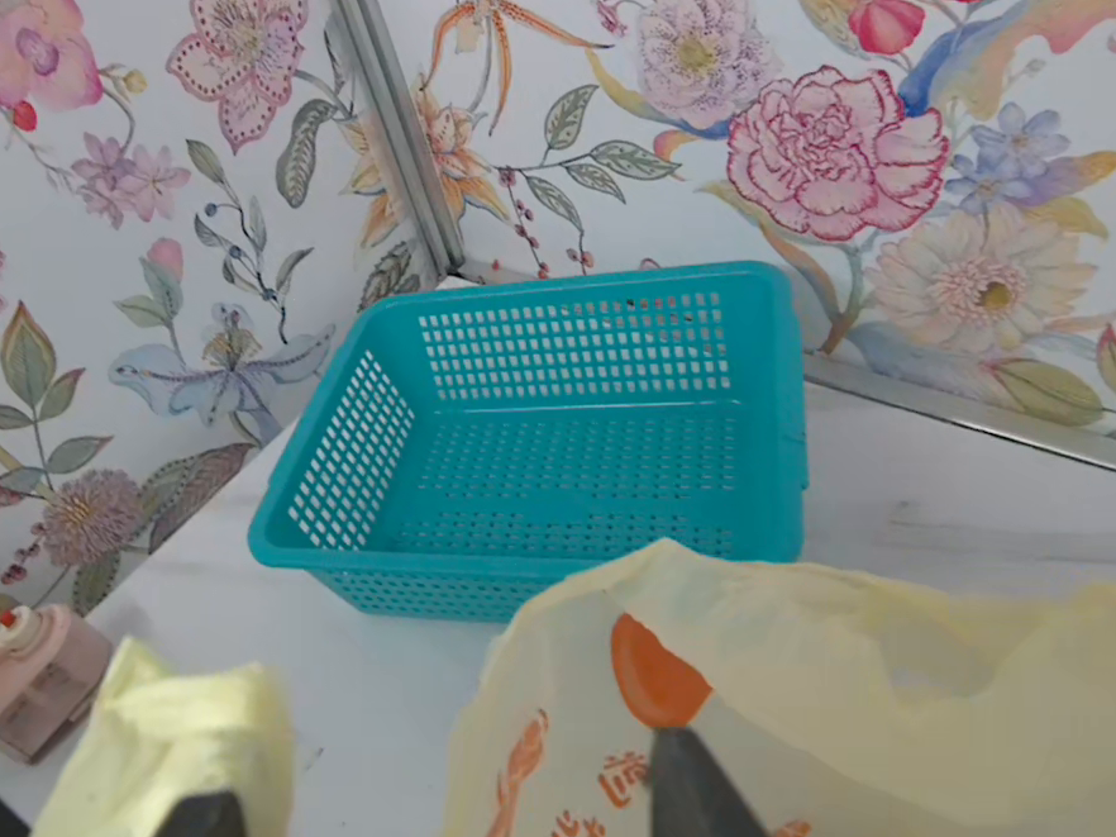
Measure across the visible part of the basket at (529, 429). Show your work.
Real size ≈ 36.1 cm
Edge pixels: (276, 476), (804, 422)
Size in pixels = √((804 - 276)² + (476 - 422)²) = 531 px
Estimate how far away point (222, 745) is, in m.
0.094
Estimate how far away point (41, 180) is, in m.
0.698
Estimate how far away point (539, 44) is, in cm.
74.1
